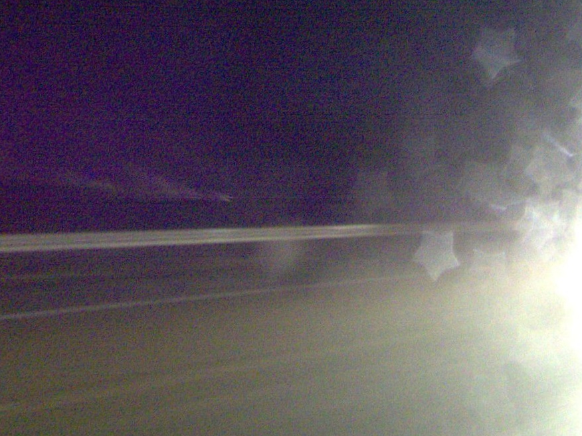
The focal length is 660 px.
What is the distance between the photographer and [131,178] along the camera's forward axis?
2157 cm

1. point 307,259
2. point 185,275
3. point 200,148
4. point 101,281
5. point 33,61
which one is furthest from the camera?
point 33,61

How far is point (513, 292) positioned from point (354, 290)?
2.49 meters

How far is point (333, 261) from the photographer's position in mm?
15836

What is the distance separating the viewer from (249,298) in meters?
9.80

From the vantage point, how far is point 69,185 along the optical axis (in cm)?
1890

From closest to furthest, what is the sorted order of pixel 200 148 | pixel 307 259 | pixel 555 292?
pixel 555 292 → pixel 307 259 → pixel 200 148

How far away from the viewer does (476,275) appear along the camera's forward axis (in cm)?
1226

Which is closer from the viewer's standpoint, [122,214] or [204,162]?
[122,214]

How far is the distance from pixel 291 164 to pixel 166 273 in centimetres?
1194

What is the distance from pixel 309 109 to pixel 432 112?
2829 centimetres

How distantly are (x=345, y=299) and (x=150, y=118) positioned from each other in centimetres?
1337

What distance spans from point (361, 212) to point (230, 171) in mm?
5264

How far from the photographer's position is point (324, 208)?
1061 inches

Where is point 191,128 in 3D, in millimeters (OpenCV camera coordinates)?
(-2956, -2611, 20262)

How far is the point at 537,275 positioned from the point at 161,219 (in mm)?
11640

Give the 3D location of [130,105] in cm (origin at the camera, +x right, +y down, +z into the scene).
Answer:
(-522, -360, 2234)

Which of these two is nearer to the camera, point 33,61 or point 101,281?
point 101,281

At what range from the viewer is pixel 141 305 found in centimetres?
931

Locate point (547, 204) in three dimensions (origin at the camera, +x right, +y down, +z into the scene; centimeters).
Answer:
(1225, -59, 3045)

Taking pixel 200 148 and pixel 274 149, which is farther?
pixel 274 149

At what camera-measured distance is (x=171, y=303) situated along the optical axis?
30.5 ft

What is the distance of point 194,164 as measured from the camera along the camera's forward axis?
81.2ft
